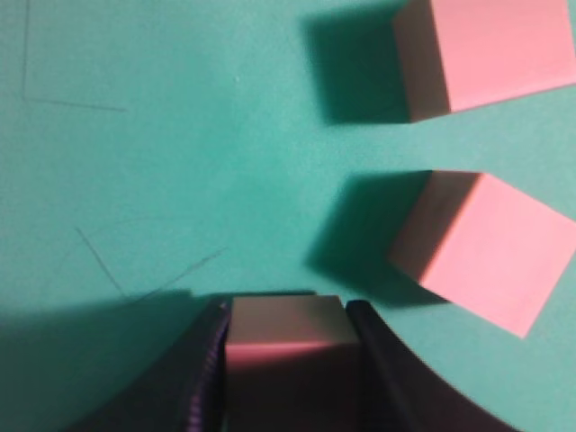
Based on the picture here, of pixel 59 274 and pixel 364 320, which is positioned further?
pixel 59 274

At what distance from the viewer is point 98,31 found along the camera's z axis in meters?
0.122

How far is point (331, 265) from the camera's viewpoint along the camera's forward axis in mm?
133

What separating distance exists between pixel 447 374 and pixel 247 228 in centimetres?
7.7

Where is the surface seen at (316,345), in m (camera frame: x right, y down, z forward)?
(0.006, 0.032, 0.099)

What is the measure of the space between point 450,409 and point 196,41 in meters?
0.107

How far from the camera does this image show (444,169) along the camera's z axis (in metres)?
0.132

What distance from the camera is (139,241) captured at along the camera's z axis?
0.129m

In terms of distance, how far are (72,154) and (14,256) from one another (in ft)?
0.111

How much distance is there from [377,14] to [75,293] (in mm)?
118

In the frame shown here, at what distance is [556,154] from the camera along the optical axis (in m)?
0.133

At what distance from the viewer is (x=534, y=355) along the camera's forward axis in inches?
5.46

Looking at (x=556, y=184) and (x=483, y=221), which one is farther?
(x=556, y=184)

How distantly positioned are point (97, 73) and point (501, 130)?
0.117m

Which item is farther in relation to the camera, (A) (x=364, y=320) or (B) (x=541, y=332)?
(B) (x=541, y=332)

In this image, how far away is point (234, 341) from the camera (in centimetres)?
10.0

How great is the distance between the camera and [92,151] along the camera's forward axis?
12.5 centimetres

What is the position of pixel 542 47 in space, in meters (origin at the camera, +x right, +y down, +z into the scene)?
(0.057, -0.034, 0.100)

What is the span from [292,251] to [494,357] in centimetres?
7.1

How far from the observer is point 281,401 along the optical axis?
10.2cm

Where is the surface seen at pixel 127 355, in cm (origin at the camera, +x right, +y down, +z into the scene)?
(-4.8, 4.6, 13.2)
